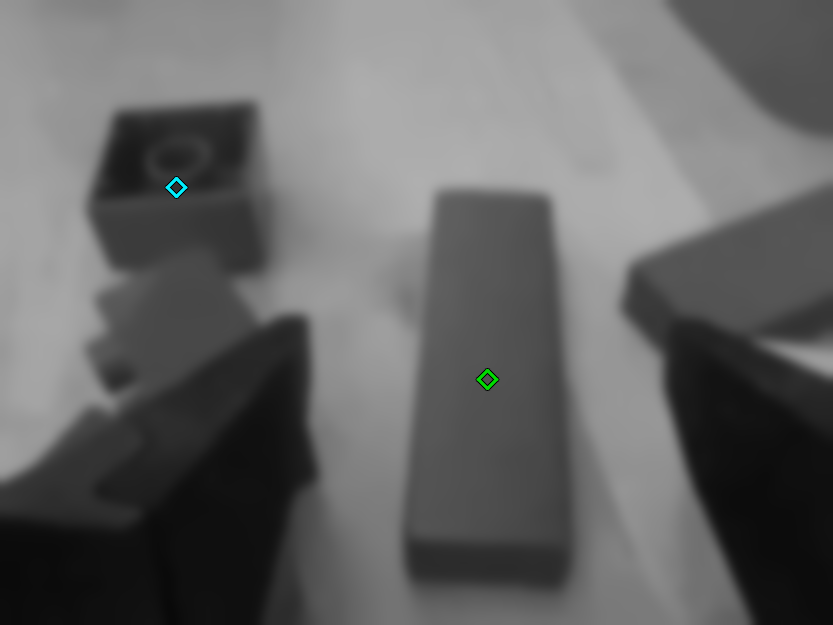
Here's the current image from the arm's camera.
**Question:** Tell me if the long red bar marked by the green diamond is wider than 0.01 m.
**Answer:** Yep.

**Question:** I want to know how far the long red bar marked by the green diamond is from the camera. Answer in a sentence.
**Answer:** The camera is 0.129 m from the long red bar marked by the green diamond.

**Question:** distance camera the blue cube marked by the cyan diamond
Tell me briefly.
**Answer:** Estimated at 0.156 m.

